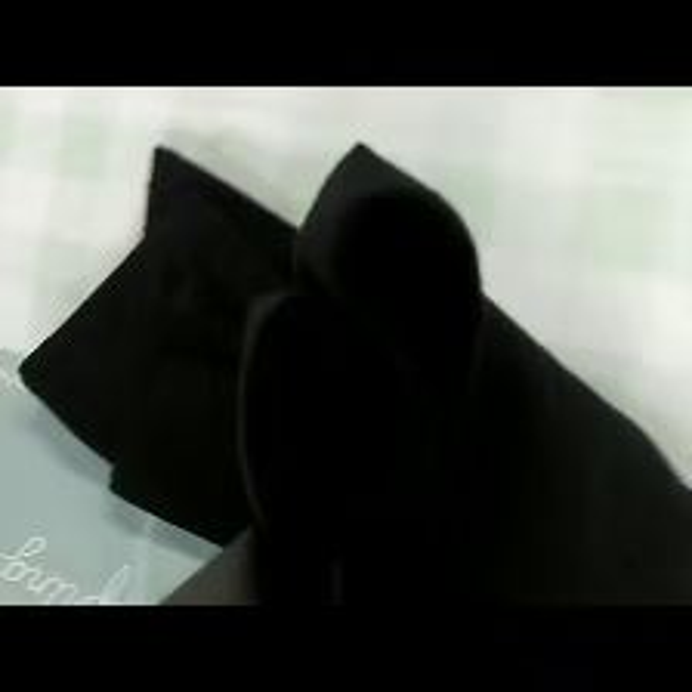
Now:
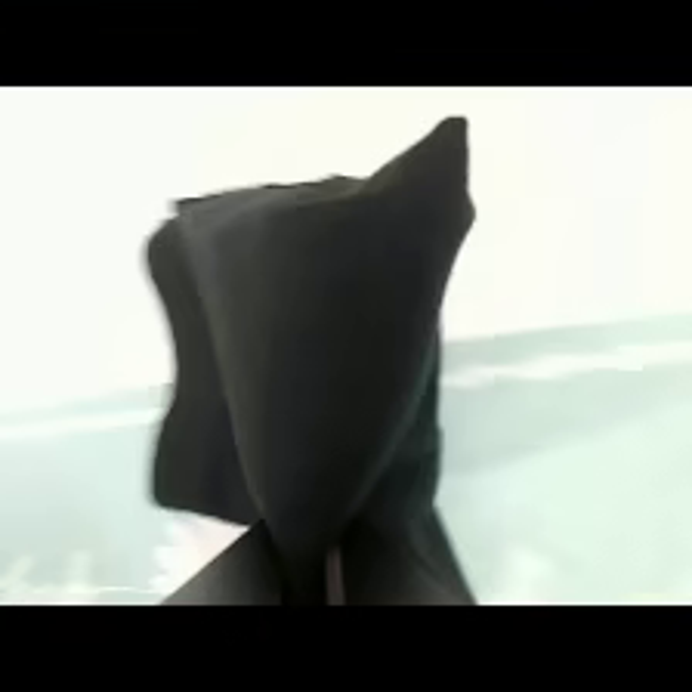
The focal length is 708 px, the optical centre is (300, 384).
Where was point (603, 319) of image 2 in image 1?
out of view
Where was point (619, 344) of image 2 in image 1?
out of view
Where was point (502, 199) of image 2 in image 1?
out of view
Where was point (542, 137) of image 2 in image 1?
out of view
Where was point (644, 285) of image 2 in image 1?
out of view
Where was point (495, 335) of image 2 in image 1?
out of view
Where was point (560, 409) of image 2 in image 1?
out of view
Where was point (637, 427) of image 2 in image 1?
out of view
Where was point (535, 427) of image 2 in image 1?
out of view
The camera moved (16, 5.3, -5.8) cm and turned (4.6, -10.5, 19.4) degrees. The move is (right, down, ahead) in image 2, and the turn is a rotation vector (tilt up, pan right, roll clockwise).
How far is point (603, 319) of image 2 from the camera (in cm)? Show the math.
Match in image 1: out of view, so can't triangulate
Estimated depth ≈ 31.0 cm
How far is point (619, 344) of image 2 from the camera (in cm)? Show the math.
Match in image 1: out of view, so can't triangulate
Estimated depth ≈ 30.9 cm
